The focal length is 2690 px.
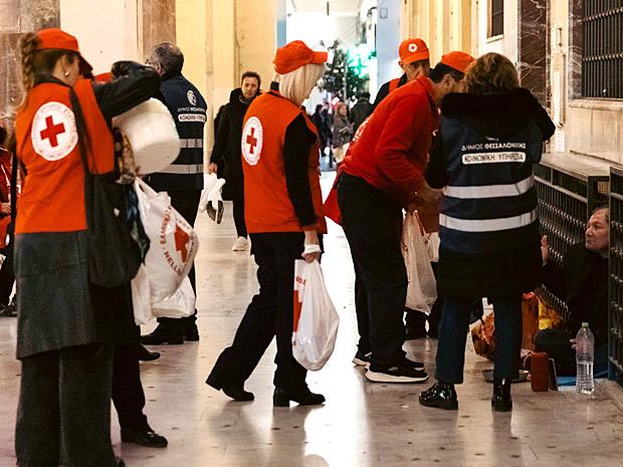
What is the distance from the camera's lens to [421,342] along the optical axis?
56.2 feet

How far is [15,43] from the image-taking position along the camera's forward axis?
2590 cm

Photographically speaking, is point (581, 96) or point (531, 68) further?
point (531, 68)

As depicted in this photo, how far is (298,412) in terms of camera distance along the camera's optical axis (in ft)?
43.4

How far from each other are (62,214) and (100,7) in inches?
657

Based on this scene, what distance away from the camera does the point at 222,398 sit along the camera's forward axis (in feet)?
45.5

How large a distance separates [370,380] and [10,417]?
2.30 meters

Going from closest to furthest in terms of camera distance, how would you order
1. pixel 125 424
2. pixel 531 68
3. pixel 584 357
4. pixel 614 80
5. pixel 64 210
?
pixel 64 210, pixel 125 424, pixel 584 357, pixel 614 80, pixel 531 68

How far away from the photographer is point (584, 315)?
14878mm

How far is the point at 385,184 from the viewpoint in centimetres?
1435

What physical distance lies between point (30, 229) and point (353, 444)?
7.78 feet

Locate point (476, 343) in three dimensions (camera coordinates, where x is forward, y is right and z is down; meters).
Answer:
(15.84, 0.97, 0.65)

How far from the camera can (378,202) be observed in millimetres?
14418

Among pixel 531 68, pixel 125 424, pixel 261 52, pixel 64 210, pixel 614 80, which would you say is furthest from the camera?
pixel 261 52

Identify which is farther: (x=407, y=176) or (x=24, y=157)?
(x=407, y=176)

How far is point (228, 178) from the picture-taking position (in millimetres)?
24232

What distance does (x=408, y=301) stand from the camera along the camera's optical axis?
1600 centimetres

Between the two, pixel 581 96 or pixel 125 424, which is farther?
pixel 581 96

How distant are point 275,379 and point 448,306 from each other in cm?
98

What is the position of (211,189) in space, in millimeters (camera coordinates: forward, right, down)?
(23168, -861, -381)

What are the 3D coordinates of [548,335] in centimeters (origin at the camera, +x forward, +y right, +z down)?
(1472, 130, 56)

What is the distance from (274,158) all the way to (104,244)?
10.5 feet

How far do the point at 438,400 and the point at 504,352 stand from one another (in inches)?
17.5
